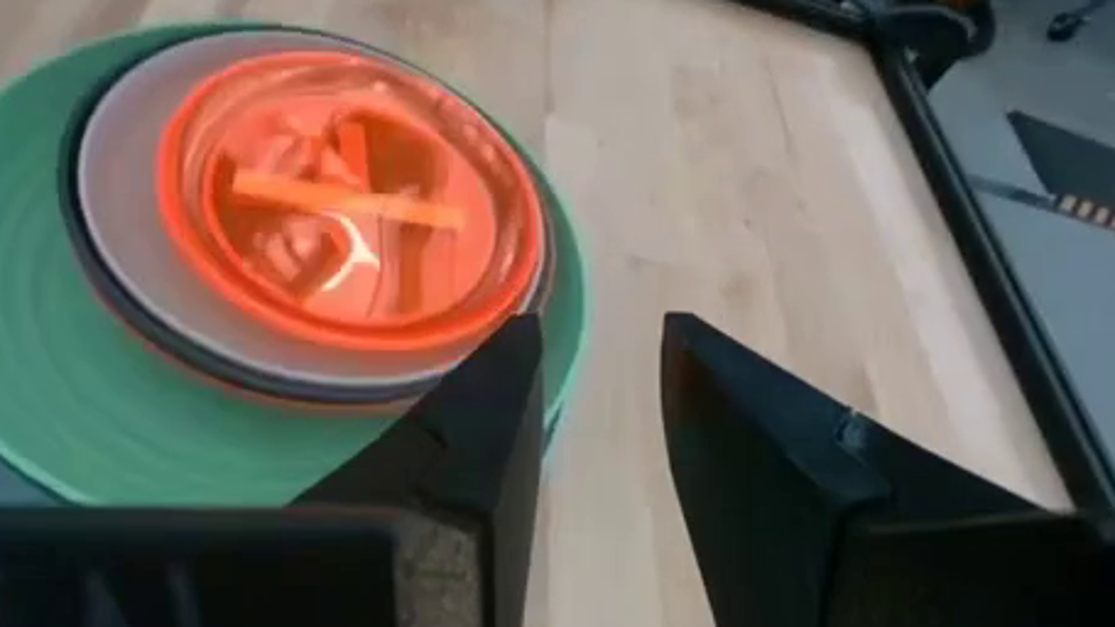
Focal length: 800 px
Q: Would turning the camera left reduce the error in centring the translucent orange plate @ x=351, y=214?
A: yes
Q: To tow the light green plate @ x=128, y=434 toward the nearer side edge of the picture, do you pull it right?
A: no
